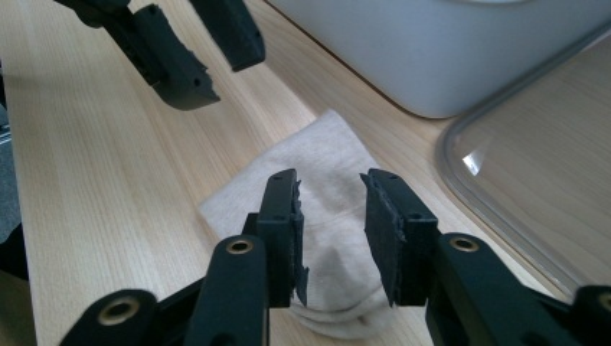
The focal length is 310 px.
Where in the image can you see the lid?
[548, 166]

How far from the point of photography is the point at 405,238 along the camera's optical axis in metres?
0.071

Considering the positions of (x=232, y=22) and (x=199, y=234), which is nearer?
(x=232, y=22)

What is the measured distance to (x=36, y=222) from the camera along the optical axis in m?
0.172

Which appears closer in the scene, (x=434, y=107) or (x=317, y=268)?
(x=317, y=268)

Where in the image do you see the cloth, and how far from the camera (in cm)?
(317,166), 15.0 cm

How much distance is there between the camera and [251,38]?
0.481ft

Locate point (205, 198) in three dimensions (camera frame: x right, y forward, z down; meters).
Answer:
(-0.056, 0.175, 0.014)

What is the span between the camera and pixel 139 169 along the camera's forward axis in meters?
0.189

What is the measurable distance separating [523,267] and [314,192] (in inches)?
4.11

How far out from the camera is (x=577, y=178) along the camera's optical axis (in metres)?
0.170

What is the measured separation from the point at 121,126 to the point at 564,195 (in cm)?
26.8

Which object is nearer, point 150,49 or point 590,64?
point 150,49

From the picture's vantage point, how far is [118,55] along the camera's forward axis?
25.4cm

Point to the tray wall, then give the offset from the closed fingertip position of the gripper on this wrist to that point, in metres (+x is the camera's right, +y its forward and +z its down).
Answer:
(446, 49), offset (0.060, 0.039, -0.066)

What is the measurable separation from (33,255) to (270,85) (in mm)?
169

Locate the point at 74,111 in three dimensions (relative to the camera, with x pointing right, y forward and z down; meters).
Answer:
(-0.163, 0.220, -0.043)

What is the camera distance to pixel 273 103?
214 millimetres

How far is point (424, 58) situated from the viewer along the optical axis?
0.161m

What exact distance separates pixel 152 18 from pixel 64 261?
13.2 cm
